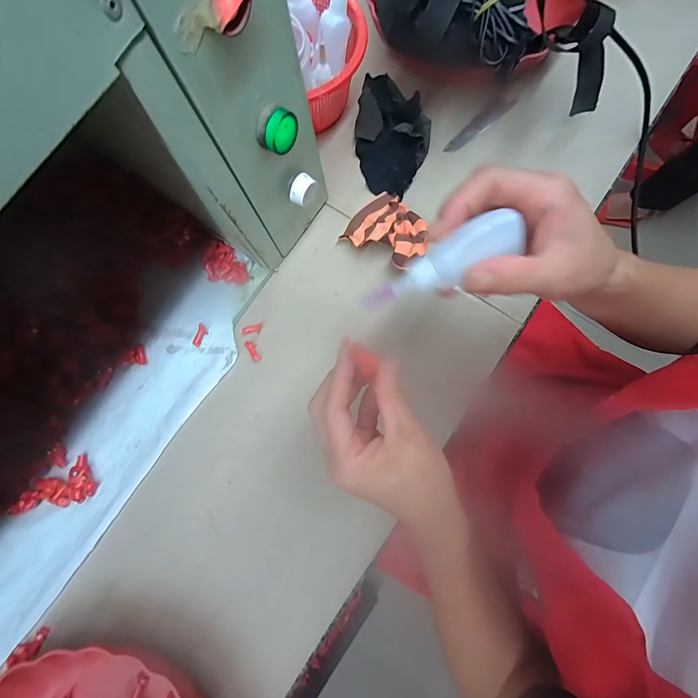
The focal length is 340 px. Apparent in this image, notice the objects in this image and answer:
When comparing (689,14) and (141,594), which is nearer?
(141,594)

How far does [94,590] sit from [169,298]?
0.924 ft

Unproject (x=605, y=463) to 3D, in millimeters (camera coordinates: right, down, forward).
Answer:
(168, 75, 226)

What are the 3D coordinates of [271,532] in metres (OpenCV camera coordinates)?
(-0.074, 0.175, 0.330)

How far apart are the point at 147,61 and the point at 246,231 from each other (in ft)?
0.437

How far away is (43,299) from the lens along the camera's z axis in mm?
327

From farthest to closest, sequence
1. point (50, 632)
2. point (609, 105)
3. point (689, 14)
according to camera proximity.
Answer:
point (689, 14)
point (609, 105)
point (50, 632)

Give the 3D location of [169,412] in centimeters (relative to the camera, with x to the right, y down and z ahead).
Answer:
(-17.7, 6.3, 34.2)

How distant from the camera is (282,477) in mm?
340

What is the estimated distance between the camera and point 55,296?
0.332 meters

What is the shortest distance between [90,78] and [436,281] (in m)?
0.174

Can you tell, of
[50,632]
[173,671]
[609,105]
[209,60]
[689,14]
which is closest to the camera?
[209,60]

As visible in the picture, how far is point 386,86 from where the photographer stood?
0.366 metres

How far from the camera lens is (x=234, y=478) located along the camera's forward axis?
339 millimetres

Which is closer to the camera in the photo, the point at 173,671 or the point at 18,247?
the point at 173,671

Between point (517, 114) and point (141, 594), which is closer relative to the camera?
point (141, 594)

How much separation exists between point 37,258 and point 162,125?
241 millimetres

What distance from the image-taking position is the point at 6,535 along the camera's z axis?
1.042 feet

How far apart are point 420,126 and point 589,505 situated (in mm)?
375

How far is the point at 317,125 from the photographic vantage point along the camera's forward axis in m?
0.395

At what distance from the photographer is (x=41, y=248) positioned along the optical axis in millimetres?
323

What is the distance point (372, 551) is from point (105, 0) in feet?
1.293

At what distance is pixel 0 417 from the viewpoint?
0.323 meters
